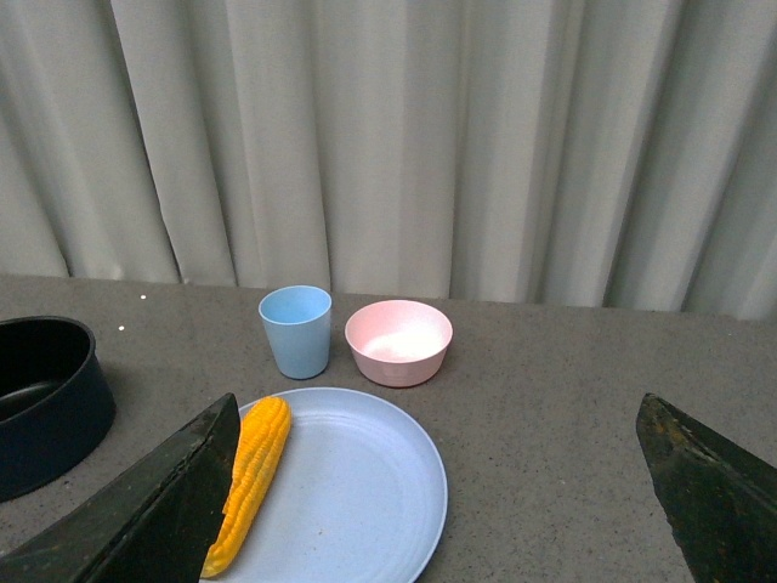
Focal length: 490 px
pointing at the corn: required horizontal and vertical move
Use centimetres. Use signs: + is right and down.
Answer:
[-11.5, 23.4]
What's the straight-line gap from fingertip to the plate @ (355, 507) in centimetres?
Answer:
33.0
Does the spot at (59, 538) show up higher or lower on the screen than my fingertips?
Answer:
lower
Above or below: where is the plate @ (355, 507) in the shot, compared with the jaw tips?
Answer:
below
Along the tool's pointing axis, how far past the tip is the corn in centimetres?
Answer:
22.8
